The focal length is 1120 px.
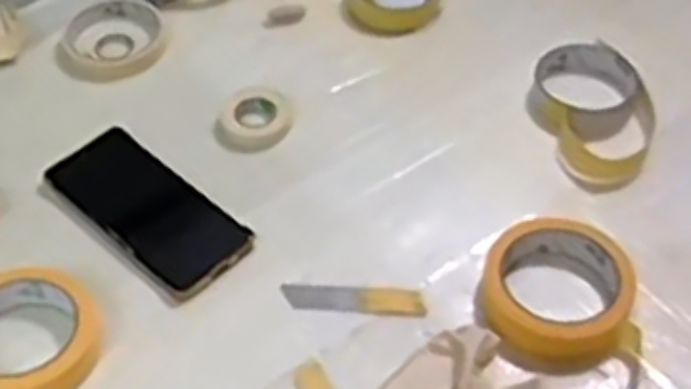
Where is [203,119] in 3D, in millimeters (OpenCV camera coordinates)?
(-113, -60, 887)

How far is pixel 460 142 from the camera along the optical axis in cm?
87.9

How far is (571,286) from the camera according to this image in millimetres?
777

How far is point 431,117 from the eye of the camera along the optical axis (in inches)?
35.45

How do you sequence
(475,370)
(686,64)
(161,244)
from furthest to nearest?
(686,64) > (161,244) > (475,370)

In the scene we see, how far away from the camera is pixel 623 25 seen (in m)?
0.969

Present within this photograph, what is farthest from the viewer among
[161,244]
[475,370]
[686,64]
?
[686,64]

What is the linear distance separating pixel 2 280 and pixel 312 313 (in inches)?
8.33

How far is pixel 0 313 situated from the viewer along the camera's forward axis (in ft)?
2.465

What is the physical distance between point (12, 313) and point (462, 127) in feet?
1.221

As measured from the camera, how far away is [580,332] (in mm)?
736

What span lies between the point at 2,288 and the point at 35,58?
262 millimetres

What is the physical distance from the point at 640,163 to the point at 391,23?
251 millimetres

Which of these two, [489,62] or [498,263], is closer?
[498,263]

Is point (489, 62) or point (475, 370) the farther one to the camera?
point (489, 62)

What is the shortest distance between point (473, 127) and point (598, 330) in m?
0.215

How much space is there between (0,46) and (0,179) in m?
0.158

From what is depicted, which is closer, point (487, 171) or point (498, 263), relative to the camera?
point (498, 263)

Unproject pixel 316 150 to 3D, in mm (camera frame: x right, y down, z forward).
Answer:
(-23, -35, 876)

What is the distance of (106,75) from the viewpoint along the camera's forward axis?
927 millimetres

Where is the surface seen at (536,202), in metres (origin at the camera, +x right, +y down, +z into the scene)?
(0.140, 0.005, 0.829)

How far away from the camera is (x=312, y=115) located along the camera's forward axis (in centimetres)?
89.5

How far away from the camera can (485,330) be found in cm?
73.6
